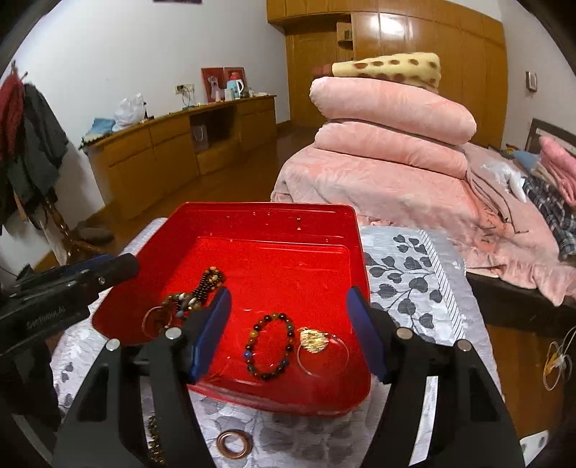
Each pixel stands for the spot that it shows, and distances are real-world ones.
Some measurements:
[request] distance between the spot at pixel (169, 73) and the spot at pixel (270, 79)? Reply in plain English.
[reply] I get 6.0 ft.
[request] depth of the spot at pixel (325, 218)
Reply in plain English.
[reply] 0.9 ft, roughly.
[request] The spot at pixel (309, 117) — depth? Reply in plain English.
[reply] About 11.3 ft from the camera.
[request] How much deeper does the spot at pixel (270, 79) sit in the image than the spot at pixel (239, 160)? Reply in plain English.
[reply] The spot at pixel (270, 79) is 2.3 ft farther back.
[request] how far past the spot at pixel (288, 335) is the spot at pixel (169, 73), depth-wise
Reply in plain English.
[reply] by 4.1 ft
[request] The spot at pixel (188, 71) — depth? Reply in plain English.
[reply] Roughly 5.3 ft.
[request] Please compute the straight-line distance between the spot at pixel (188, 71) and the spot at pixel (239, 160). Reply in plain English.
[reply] It's about 3.9 ft.
